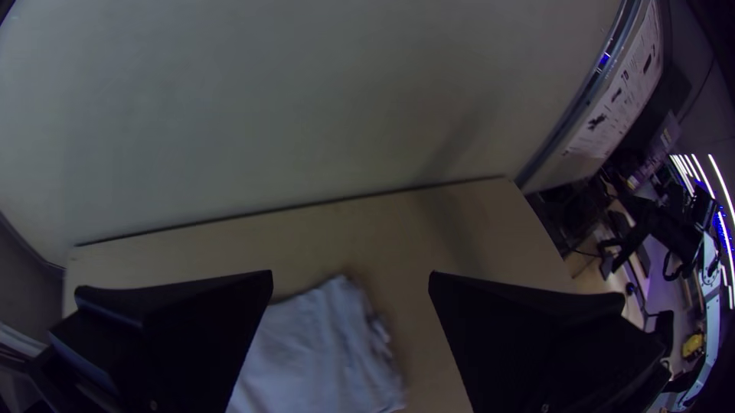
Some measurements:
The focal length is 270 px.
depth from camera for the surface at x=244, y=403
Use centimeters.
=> 27.6
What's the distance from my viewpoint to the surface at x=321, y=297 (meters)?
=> 0.404
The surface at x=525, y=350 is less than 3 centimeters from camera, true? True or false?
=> False
